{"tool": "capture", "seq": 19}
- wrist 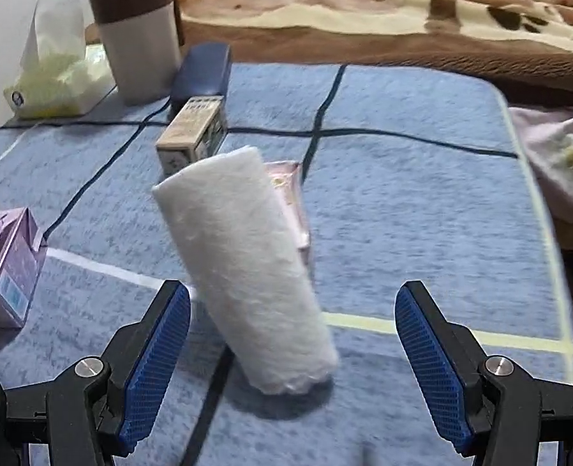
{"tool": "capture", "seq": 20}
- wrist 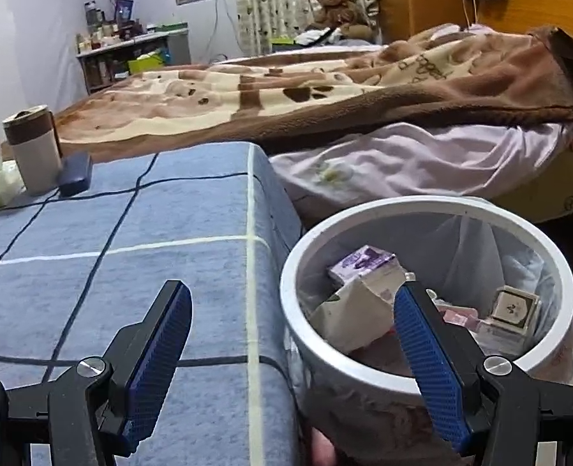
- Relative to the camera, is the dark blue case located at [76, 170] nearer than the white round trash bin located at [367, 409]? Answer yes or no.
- no
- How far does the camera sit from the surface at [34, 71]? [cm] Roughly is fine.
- 180 centimeters
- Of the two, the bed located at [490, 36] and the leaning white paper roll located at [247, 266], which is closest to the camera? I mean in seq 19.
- the leaning white paper roll
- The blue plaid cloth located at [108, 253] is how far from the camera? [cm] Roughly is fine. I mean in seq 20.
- 38 centimeters
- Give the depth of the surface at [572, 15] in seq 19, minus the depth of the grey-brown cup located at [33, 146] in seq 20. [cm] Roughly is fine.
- 11 centimeters
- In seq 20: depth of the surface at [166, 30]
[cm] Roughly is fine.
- 250 centimeters
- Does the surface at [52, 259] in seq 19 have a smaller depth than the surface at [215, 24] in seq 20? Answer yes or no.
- yes
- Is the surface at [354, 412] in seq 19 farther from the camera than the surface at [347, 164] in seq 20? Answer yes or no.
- no
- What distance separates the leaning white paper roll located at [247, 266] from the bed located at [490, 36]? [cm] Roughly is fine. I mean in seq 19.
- 68 centimeters
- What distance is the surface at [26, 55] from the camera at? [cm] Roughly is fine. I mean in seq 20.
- 170 centimeters
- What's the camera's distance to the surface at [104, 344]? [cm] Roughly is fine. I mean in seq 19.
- 18 centimeters
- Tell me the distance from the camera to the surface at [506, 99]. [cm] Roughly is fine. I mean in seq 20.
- 73 centimeters
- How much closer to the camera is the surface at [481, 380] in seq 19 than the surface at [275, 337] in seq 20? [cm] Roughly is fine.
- 21 centimeters
